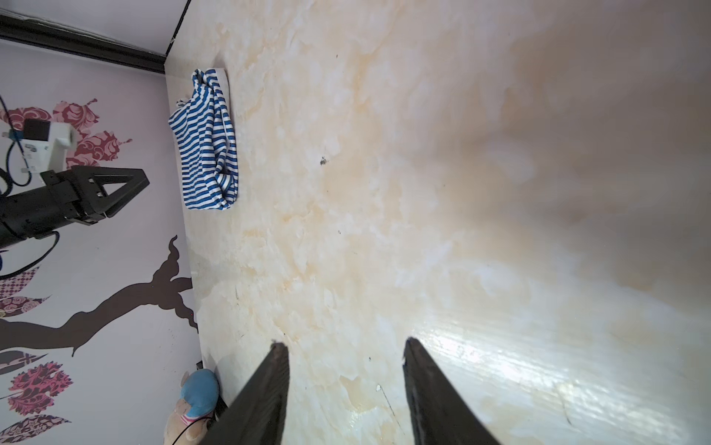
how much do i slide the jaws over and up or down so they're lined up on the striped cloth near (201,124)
20.8 centimetres to the left and 3.0 centimetres up, roughly.
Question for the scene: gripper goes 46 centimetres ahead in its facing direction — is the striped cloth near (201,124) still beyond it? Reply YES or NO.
NO
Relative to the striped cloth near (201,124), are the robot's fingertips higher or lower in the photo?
The robot's fingertips are lower in the photo.
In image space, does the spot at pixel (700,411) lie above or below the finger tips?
In the photo, the spot at pixel (700,411) is below the finger tips.
